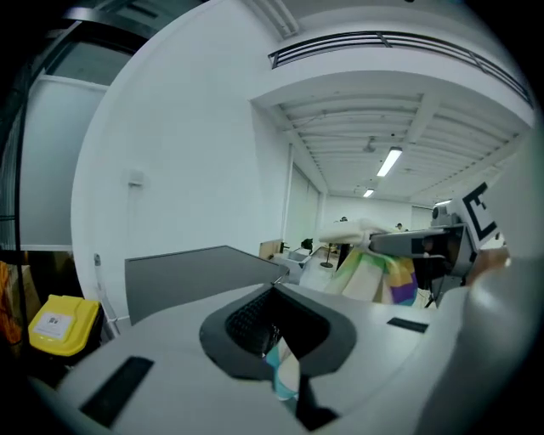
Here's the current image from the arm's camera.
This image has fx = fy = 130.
Input: Could you figure out which of the spot at pixel (x=311, y=111) and the spot at pixel (x=226, y=297) is farther away?
Output: That would be the spot at pixel (x=311, y=111).
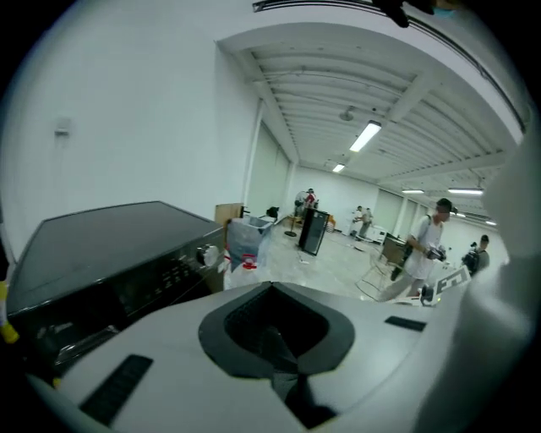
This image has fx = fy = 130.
Input: Could you figure out which of the spot at pixel (x=266, y=201) and the spot at pixel (x=282, y=183) is farther away?
Output: That would be the spot at pixel (x=282, y=183).
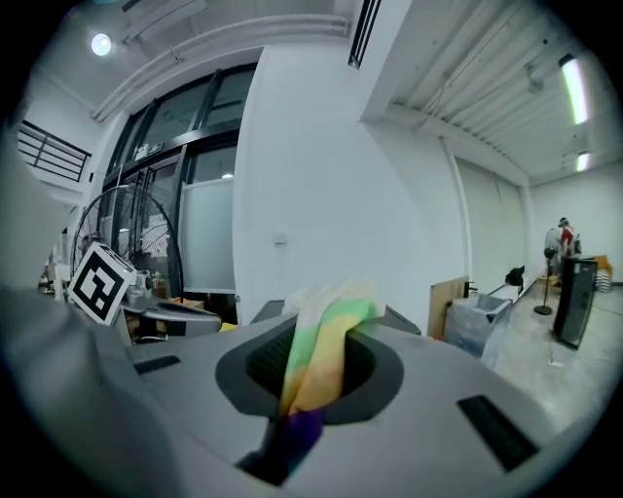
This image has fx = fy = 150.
Input: Could you figure out which of the spot at pixel (x=318, y=170) and the spot at pixel (x=186, y=206) is farther away?
Output: That would be the spot at pixel (x=186, y=206).
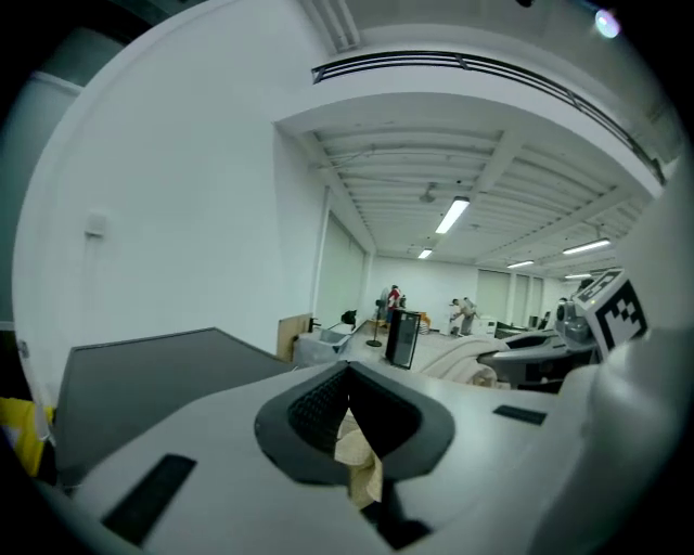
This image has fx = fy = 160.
Input: Could you figure out which of the spot at pixel (x=382, y=189) and the spot at pixel (x=282, y=204) is farther away?
Output: That would be the spot at pixel (x=382, y=189).
